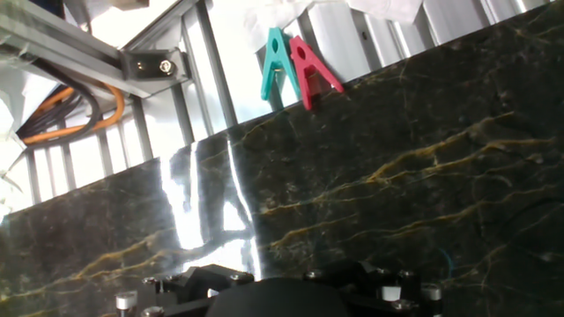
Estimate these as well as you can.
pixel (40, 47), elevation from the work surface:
111 mm
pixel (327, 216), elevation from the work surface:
0 mm
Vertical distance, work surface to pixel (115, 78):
46 mm
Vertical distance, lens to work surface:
288 mm
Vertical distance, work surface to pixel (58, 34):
96 mm
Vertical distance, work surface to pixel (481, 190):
0 mm
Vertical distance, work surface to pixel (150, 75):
20 mm
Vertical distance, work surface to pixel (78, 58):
81 mm
